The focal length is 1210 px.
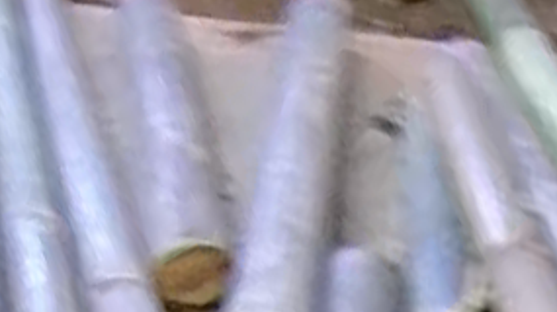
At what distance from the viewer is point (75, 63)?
1442 millimetres

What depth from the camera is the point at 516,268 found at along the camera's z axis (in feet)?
3.376

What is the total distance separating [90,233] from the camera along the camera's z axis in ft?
3.773

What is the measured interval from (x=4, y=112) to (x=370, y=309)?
51.6 cm

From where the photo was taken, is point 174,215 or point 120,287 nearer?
point 120,287

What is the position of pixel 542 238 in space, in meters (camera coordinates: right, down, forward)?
(0.223, 0.071, 1.046)

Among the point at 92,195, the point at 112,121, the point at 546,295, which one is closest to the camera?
the point at 546,295

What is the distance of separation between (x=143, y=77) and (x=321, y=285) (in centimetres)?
36.6

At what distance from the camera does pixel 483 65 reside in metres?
1.364

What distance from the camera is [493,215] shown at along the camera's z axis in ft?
3.501

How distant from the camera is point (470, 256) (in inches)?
41.33

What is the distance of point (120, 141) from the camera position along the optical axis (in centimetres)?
127.7

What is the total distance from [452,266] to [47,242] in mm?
354

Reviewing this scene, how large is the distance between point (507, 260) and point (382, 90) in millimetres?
401

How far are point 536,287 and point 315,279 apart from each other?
0.635 feet

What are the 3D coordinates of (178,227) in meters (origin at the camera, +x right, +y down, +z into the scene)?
(-0.100, 0.072, 1.218)

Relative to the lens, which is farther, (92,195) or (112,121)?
(112,121)

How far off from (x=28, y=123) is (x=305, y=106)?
319mm

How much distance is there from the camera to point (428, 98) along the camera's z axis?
1365 millimetres

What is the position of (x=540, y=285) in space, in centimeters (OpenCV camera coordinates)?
(21.4, 10.7, 101.0)

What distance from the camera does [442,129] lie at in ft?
4.289

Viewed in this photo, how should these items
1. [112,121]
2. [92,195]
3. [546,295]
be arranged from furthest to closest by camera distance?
[112,121] → [92,195] → [546,295]

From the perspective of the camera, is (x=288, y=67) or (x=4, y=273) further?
(x=288, y=67)
